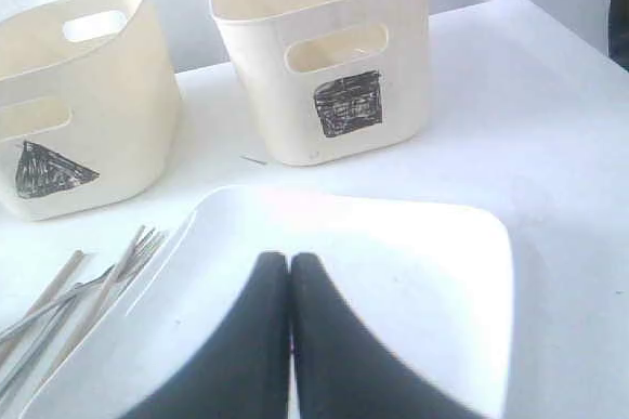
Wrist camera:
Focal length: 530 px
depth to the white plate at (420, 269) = 30 cm
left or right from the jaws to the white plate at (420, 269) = right
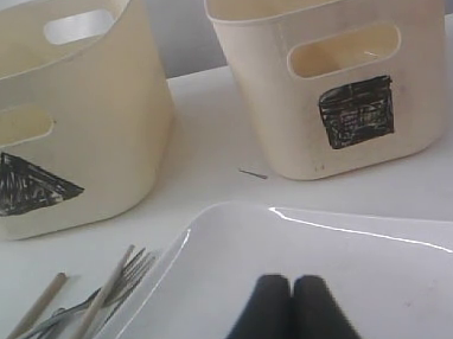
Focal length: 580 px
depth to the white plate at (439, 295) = 30 cm
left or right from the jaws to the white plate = right
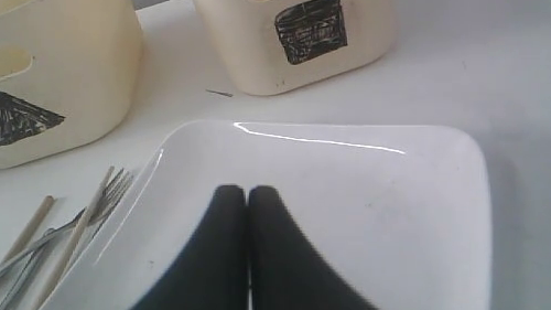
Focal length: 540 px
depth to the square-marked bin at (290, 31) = 38 cm
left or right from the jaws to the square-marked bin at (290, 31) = right
